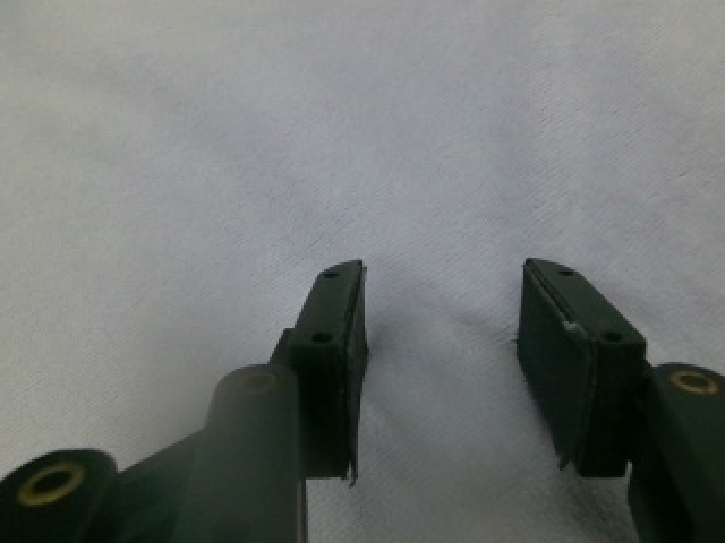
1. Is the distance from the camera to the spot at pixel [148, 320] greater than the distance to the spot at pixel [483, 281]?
Yes.
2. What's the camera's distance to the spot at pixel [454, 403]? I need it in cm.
About 13.0 cm.
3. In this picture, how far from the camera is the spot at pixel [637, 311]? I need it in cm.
About 12.5 cm.
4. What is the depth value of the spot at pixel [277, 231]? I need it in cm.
About 16.6 cm.
